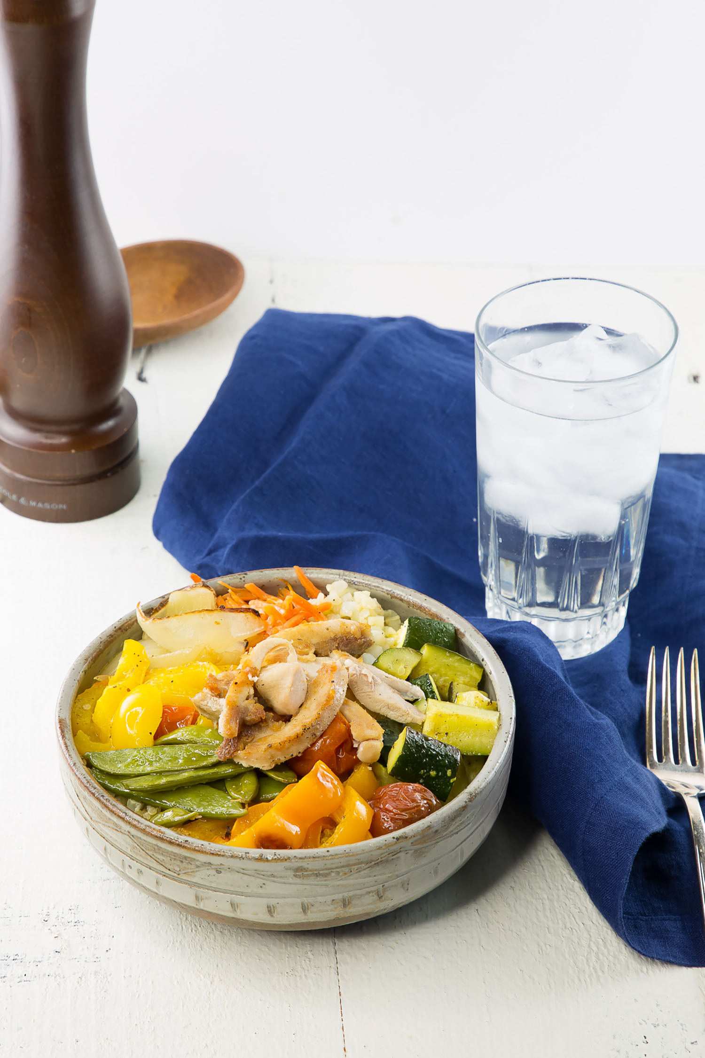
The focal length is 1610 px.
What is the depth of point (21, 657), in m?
0.79
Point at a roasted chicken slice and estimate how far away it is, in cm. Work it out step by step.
Pixel: (300, 723)
Endpoints: (250, 767), (346, 675)
Apparent size = sqrt((346 - 250)^2 + (767 - 675)^2) = 133 px
Physical size: about 5.1 cm
Depth = focal length * physical size / apparent size = 1610 * 5.1 / 133 = 61.7 cm
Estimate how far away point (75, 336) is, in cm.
82.7
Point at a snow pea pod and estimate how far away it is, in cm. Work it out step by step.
Pixel: (180, 798)
Endpoints: (97, 780), (246, 811)
Apparent size = sqrt((246 - 97)^2 + (811 - 780)^2) = 152 px
Physical size: about 5.8 cm
Depth = focal length * physical size / apparent size = 1610 * 5.8 / 152 = 61.4 cm
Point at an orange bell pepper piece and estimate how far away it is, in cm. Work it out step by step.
Pixel: (294, 811)
Endpoints: (236, 848), (338, 779)
Apparent size = sqrt((338 - 236)^2 + (848 - 779)^2) = 123 px
Physical size: about 4.6 cm
Depth = focal length * physical size / apparent size = 1610 * 4.6 / 123 = 60.2 cm
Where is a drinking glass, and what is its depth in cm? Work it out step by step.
Pixel: (567, 452)
Endpoints: (561, 655), (577, 280)
Apparent size = sqrt((577 - 561)^2 + (655 - 280)^2) = 375 px
Physical size: about 17.4 cm
Depth = focal length * physical size / apparent size = 1610 * 17.4 / 375 = 74.7 cm
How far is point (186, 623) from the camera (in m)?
0.68
